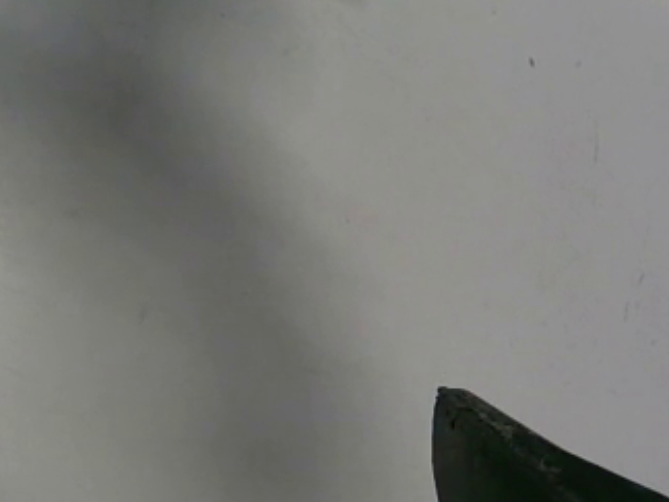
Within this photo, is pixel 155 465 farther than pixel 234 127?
No

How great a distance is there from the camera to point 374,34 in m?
0.46

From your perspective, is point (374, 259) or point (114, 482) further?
point (374, 259)

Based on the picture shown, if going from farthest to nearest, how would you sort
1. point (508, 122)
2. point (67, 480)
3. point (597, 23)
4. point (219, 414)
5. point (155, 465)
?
point (597, 23)
point (508, 122)
point (219, 414)
point (155, 465)
point (67, 480)

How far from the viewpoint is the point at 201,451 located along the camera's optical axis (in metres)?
0.34

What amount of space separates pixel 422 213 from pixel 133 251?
20.5 centimetres

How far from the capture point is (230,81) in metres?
0.37

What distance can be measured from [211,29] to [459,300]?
0.755ft

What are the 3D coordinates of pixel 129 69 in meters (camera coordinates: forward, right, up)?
(0.327, -0.084, 0.074)

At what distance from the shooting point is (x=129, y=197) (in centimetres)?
32.2

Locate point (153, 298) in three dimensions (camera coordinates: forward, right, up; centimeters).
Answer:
(32.8, -7.5, -2.0)

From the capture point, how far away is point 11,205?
28.2cm

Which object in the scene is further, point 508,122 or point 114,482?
point 508,122

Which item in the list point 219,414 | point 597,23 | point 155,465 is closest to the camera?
point 155,465

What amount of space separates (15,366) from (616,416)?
1.721ft

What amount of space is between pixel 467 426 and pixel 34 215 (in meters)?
0.21

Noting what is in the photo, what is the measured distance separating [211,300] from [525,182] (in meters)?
0.30

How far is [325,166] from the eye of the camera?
41.7cm

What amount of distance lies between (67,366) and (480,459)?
212 millimetres

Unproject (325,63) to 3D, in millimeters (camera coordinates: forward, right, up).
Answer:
(422, -6, 95)

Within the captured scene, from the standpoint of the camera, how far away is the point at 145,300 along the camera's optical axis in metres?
0.32

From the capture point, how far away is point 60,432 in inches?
11.38

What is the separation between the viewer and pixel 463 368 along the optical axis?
501mm
